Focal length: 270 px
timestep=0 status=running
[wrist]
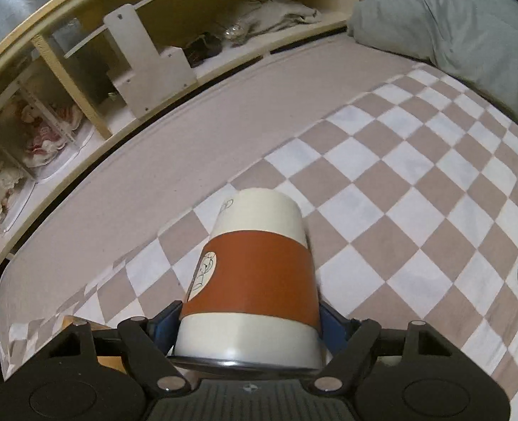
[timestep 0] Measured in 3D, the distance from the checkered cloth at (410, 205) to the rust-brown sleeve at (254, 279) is 14.7 cm.
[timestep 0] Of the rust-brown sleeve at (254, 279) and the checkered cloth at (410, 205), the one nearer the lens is the rust-brown sleeve.
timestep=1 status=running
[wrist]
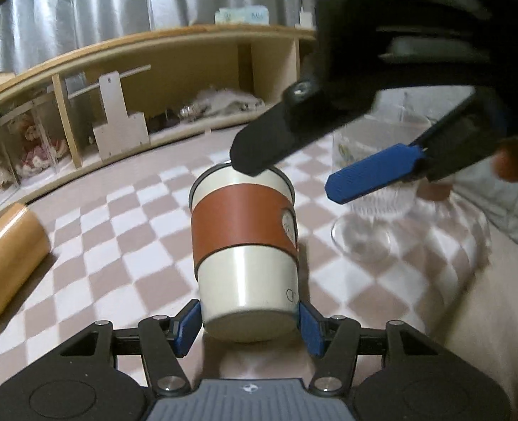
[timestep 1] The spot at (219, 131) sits 71.6 cm from the camera.
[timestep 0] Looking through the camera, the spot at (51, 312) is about 25.2 cm away.
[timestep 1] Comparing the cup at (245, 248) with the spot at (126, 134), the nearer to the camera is the cup at (245, 248).
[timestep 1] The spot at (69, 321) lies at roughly 16.8 cm from the camera.
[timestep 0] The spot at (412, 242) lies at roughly 17.1 cm from the camera.
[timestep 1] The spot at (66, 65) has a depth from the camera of 42.2 cm.
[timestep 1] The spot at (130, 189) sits 34.1 cm from the camera.
